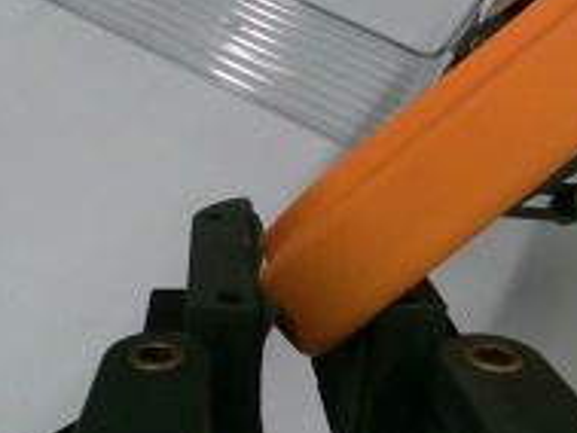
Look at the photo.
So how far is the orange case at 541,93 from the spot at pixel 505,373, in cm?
3.5 cm
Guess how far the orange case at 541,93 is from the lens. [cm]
8.5 cm
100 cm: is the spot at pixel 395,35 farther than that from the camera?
nope
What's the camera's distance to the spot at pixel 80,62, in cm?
37.6 cm
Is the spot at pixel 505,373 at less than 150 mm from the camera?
yep
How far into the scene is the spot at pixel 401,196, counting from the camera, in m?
0.087 m
